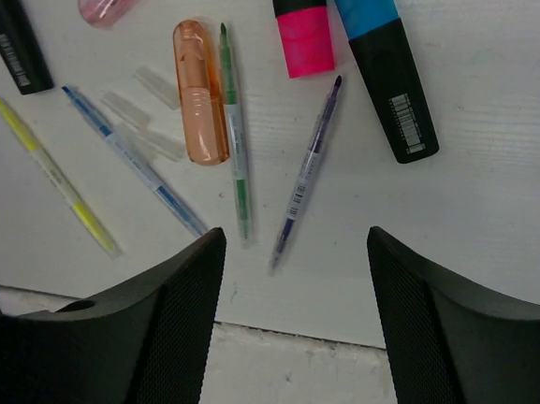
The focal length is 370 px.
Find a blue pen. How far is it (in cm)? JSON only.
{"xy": [313, 160], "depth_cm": 22.8}
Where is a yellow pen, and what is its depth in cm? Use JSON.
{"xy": [23, 133], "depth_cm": 26.9}
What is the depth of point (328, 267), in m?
0.26
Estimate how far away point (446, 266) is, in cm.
23.5
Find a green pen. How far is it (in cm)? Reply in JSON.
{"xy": [233, 111], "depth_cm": 22.3}
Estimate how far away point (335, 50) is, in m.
0.20
